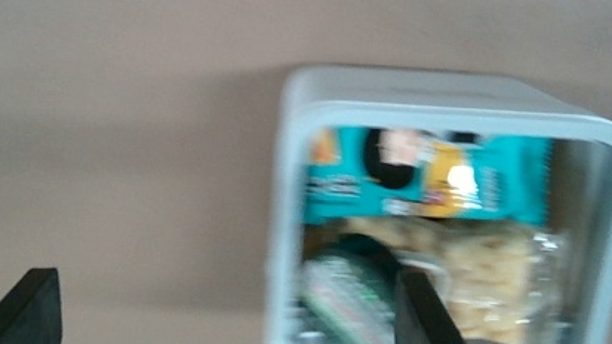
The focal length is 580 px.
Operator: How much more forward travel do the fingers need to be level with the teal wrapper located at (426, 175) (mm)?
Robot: 83 millimetres
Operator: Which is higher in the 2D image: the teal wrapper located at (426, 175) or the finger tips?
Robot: the teal wrapper located at (426, 175)
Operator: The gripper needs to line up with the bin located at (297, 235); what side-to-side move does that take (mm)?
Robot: right: 24 millimetres
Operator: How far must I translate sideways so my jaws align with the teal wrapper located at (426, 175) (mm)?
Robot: right: 79 millimetres
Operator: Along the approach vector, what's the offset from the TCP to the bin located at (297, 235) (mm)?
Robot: 81 millimetres
